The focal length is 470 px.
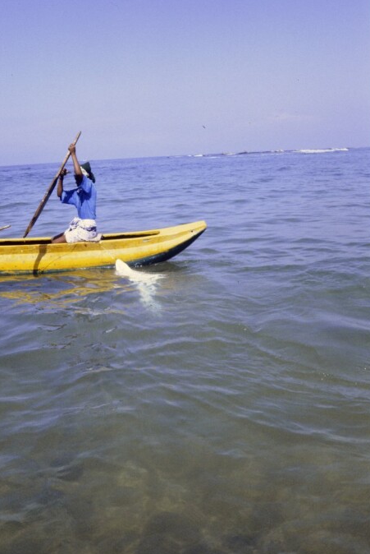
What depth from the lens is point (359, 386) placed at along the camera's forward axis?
4280mm

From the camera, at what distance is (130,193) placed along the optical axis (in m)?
25.2

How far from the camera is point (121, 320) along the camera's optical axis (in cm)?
611

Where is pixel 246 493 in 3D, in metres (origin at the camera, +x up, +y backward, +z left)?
(-1.38, -3.05, -0.39)

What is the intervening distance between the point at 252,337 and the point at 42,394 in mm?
2359

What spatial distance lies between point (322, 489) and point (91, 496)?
148 cm

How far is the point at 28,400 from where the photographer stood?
419cm

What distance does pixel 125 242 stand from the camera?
8.32 metres

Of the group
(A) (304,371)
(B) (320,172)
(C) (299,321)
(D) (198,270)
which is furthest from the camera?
(B) (320,172)

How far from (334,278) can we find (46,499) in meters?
5.63

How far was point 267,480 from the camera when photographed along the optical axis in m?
3.16

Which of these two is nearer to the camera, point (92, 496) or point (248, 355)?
point (92, 496)

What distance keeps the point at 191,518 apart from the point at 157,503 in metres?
0.25

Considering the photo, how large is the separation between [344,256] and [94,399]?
19.6ft

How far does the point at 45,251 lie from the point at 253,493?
609 cm

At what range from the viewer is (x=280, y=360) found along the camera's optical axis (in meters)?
4.82

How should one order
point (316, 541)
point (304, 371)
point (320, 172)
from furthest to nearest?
point (320, 172), point (304, 371), point (316, 541)

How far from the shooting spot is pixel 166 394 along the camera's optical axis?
4257mm

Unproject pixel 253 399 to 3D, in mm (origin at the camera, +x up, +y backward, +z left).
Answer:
(-1055, -4106, -586)

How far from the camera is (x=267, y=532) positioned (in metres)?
2.75

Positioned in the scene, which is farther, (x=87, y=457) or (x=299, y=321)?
(x=299, y=321)

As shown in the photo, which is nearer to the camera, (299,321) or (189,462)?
(189,462)

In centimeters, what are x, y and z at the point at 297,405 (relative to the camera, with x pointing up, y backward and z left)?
(-108, -401, -94)
